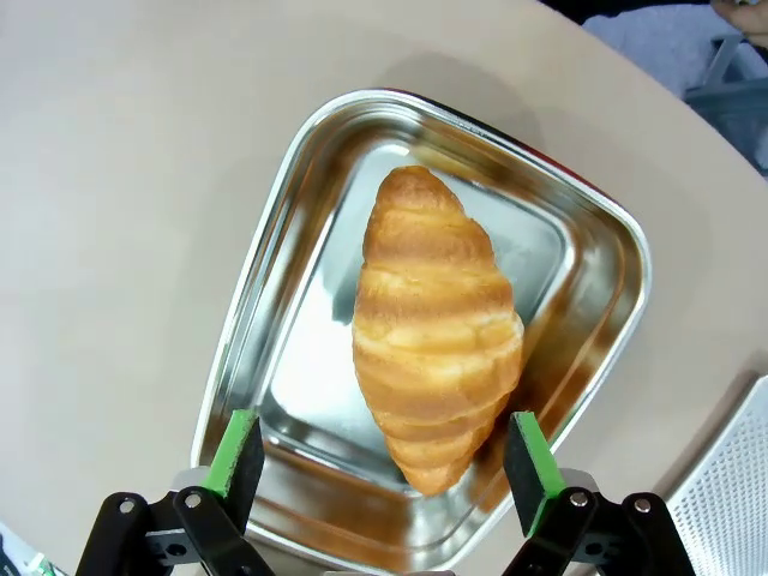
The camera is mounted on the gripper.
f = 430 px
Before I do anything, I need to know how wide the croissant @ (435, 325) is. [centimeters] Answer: 6.1cm
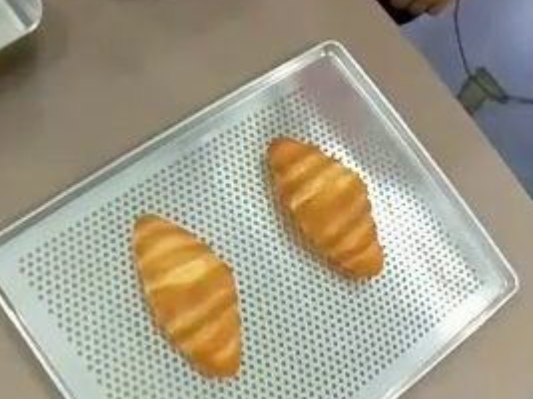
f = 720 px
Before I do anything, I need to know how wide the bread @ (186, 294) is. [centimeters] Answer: 7.2cm
